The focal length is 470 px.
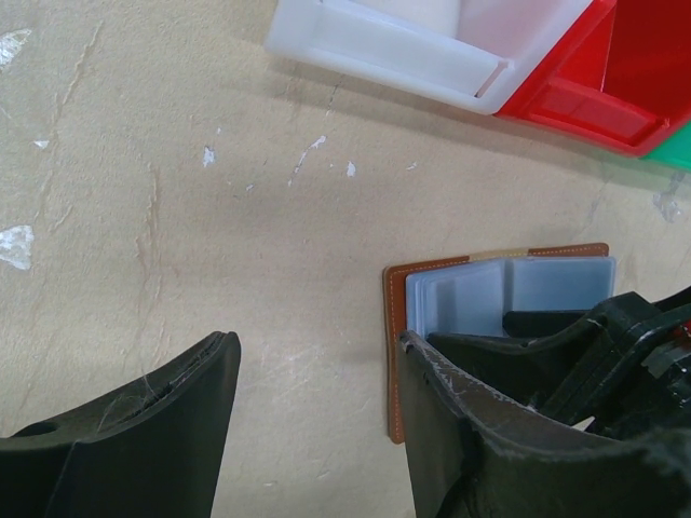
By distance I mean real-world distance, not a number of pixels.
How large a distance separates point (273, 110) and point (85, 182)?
87 millimetres

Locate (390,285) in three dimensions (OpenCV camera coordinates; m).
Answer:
(0.024, 0.014, 0.253)

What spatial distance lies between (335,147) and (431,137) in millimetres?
58

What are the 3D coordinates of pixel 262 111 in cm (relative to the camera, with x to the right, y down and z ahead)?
(-3.8, -6.8, 21.5)

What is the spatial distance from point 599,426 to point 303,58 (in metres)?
0.185

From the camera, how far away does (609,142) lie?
0.891 feet

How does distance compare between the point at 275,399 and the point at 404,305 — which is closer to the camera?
the point at 275,399

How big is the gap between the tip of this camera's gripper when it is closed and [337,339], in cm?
10.0

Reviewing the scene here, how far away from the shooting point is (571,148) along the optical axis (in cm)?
30.4

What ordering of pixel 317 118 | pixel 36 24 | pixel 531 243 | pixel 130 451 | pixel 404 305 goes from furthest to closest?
1. pixel 531 243
2. pixel 404 305
3. pixel 317 118
4. pixel 36 24
5. pixel 130 451

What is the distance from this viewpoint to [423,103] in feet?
0.824

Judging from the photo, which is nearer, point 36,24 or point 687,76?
point 36,24

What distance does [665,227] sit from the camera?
1.176ft

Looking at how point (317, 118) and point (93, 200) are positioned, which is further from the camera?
point (317, 118)

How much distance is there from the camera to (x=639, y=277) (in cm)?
35.2

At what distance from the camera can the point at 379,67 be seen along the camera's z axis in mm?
201

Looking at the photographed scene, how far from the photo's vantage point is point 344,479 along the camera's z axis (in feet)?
0.854

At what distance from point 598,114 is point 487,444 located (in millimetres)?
246

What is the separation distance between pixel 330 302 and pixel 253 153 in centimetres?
8.4

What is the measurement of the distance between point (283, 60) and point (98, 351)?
0.505 ft

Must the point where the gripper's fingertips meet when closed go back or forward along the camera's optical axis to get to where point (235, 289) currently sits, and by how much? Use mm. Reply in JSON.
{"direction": "forward", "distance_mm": 72}

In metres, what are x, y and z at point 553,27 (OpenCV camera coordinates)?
(0.088, -0.098, 0.197)

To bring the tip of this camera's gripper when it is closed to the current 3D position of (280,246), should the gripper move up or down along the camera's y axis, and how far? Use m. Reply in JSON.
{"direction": "up", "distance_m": 0.032}

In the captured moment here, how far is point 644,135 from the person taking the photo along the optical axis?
0.272 metres

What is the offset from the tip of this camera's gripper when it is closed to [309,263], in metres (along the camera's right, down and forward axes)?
(-0.009, -0.024, 0.086)

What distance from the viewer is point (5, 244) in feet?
0.582

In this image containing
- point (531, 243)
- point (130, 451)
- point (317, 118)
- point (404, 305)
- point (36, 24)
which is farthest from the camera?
point (531, 243)
